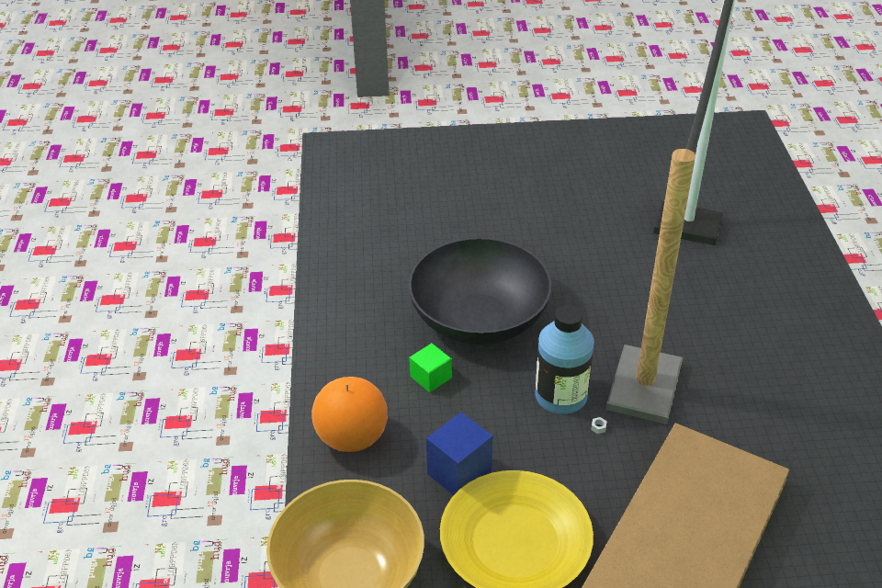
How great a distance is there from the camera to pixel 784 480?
112.1 cm

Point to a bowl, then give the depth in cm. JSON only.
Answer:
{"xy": [480, 289], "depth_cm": 137.8}

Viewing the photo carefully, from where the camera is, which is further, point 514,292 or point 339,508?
point 514,292

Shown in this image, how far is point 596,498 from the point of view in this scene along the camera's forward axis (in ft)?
3.737

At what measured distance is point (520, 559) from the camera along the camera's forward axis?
1079 mm

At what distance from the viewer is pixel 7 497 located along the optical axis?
194.5 centimetres

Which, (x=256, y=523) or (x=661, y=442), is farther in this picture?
(x=256, y=523)

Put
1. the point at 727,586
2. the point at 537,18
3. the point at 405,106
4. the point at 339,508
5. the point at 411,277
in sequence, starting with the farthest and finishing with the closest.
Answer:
the point at 537,18
the point at 405,106
the point at 411,277
the point at 339,508
the point at 727,586

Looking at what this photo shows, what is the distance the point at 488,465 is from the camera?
3.783 ft

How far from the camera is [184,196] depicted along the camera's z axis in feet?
8.564

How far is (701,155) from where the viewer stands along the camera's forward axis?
4.552 feet

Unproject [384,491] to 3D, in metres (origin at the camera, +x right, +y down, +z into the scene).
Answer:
(-0.057, 0.200, 1.084)

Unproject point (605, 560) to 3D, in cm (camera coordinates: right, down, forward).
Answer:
(16.3, 26.3, 105.2)

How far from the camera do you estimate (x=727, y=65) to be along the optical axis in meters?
3.031

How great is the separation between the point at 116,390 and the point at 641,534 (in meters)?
1.364

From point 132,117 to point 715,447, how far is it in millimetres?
2154

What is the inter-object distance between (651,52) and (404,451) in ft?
7.187

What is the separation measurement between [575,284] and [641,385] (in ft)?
0.663
